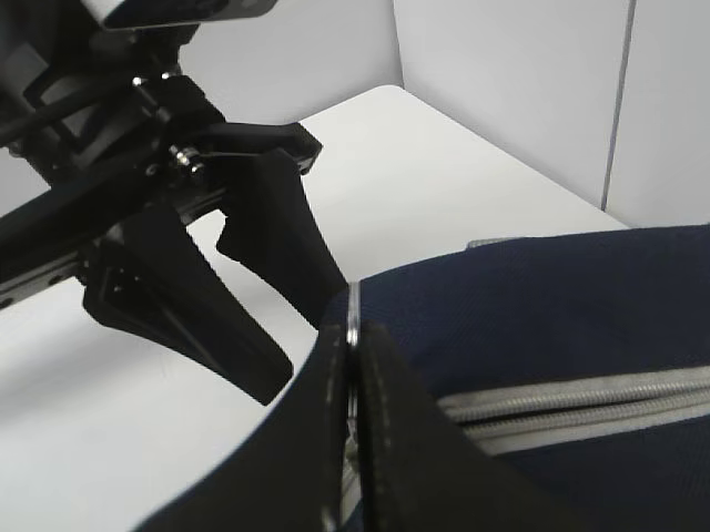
Q: Figure out whether the point at (328, 55) or the point at (578, 104) is nearer the camera.
A: the point at (578, 104)
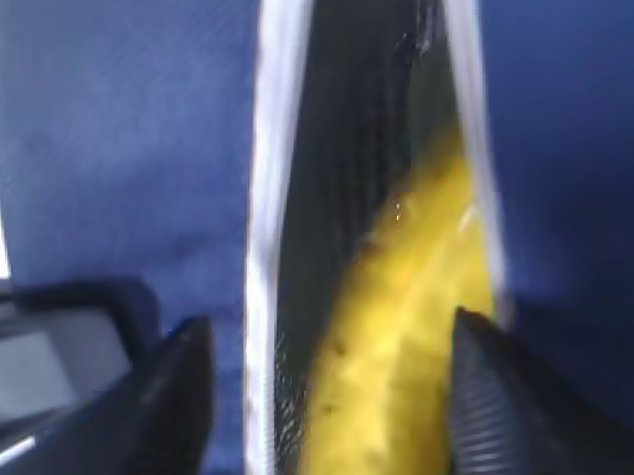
Q: Figure out whether the point at (457, 404) or the point at (499, 392) is nearer the camera.
A: the point at (499, 392)
